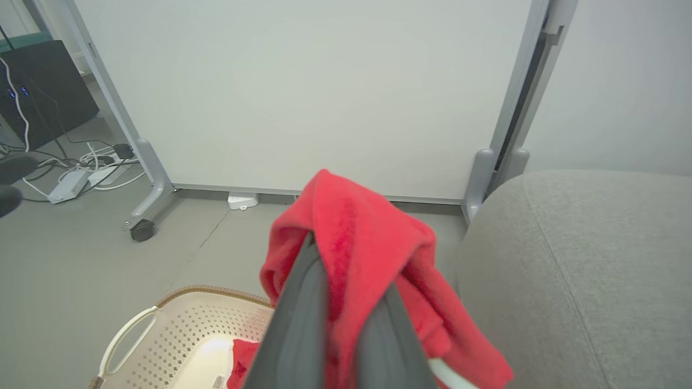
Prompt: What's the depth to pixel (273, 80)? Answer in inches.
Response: 24

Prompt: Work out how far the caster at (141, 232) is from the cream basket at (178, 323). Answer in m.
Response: 0.43

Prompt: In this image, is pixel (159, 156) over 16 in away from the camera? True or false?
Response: true

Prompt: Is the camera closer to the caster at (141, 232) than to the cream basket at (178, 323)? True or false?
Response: false

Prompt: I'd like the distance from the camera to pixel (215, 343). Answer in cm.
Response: 52

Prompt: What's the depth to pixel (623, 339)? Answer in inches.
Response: 7

